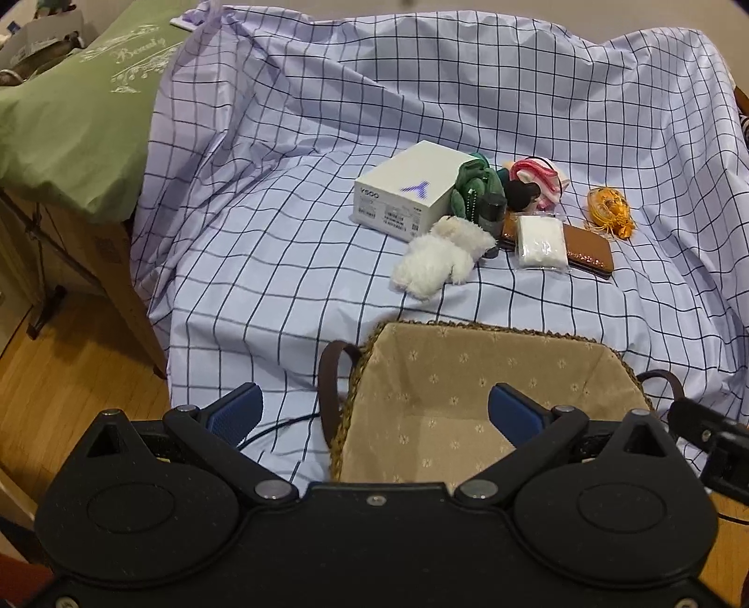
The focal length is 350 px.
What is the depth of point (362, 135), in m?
0.563
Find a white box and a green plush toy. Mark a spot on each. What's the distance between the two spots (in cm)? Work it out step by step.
White box: pixel (407, 191), depth ≈ 35.9 cm
Green plush toy: pixel (473, 187), depth ≈ 37.4 cm
Offset in the image plane ≈ 7.9 cm
Depth offset = 37.4 − 35.9 = 1.5 cm
Distance = √(offset in the image plane² + depth offset²) = √(7.9² + 1.5²) = 8.0 cm
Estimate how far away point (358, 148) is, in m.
0.560
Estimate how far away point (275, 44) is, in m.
0.452
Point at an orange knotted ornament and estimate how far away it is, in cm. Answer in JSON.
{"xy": [608, 208], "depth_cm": 41.2}
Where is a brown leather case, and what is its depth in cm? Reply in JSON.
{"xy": [590, 252], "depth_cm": 35.6}
